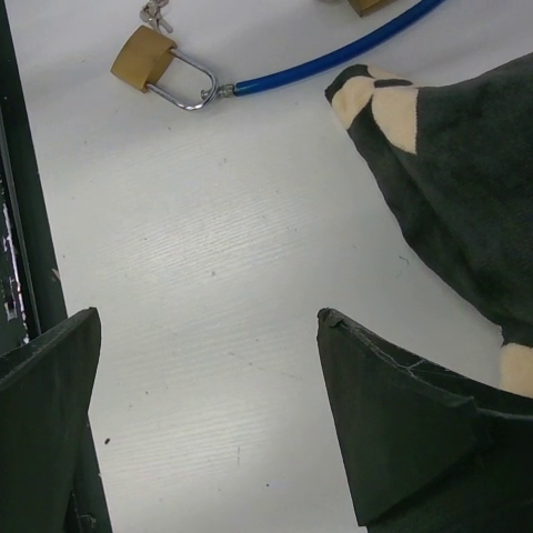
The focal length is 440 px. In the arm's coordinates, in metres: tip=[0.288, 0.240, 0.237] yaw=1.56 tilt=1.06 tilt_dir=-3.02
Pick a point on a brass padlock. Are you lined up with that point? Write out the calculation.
Brass padlock: at (149, 52)
Spot straight below the gripper: (274, 329)
Offset right in the picture: about -0.112 m
Offset up in the picture: about 0.265 m
Picture right, in the arm's axes = (cos(yaw), sin(yaw)) = (cos(1.56), sin(1.56)) = (0.011, 1.000)
Picture up, in the arm's axes = (-sin(yaw), cos(yaw)) = (-1.000, 0.011)
Move = offset right * picture right + offset up * picture up = -0.112 * (0.011, 1.000) + 0.265 * (-1.000, 0.011) = (-0.266, -0.109) m
Target = tip + move = (0.288, 0.240) + (-0.266, -0.109) = (0.022, 0.131) m
Length of the move = sqrt((-0.266)^2 + (-0.109)^2) = 0.287 m
Lined up (within 0.02 m)? 0.287 >= 0.02, so no
